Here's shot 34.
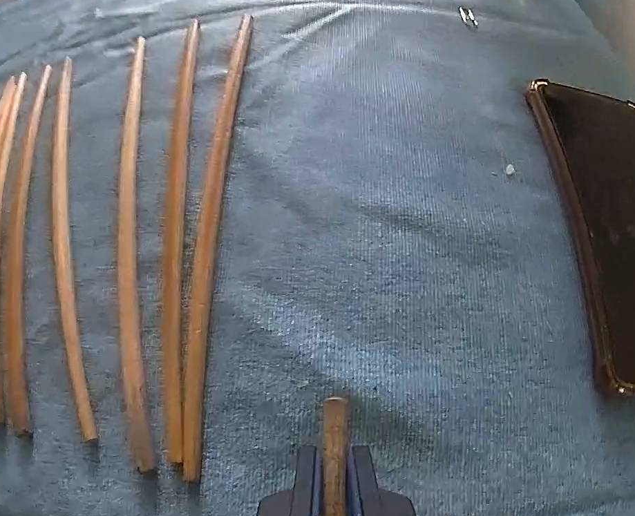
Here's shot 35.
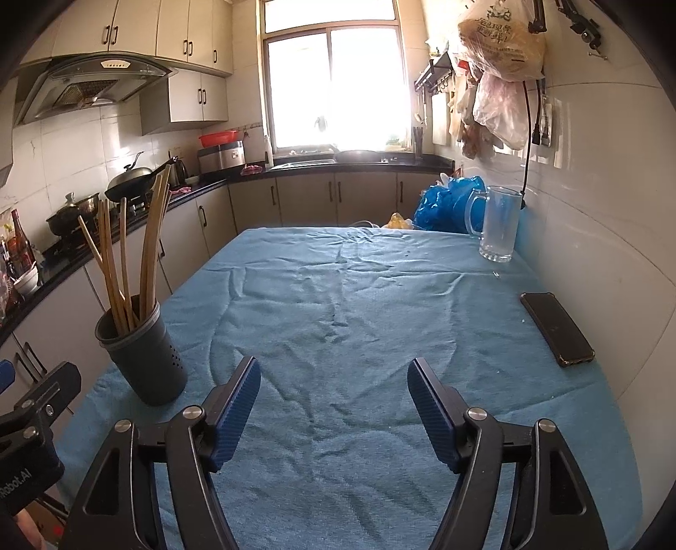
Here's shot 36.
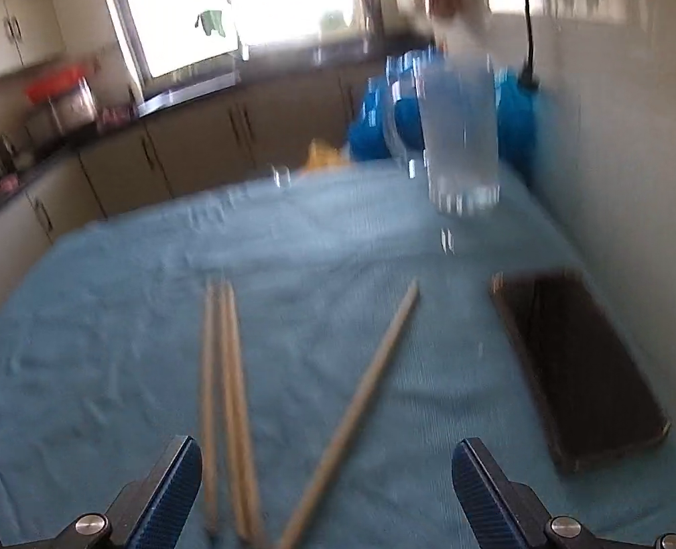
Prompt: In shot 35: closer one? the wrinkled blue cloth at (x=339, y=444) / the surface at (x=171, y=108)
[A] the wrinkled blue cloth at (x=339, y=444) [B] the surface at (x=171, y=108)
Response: [A]

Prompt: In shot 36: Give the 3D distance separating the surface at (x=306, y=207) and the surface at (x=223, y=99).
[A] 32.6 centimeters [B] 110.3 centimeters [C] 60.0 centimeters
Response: [B]

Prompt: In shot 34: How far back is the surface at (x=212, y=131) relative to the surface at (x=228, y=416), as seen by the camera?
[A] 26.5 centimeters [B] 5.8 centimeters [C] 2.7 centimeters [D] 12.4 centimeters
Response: [B]

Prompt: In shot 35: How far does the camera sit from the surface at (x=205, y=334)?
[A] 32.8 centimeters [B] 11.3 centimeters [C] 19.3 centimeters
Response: [A]

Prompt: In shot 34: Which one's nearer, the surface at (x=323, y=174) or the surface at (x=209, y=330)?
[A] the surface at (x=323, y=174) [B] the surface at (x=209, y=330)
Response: [B]

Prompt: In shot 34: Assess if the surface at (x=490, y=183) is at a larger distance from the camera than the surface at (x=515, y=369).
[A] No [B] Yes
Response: [B]

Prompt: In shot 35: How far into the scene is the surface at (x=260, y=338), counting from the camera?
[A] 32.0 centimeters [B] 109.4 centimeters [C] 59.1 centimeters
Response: [A]

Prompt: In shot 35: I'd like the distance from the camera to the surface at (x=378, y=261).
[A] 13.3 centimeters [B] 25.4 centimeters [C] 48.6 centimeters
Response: [C]

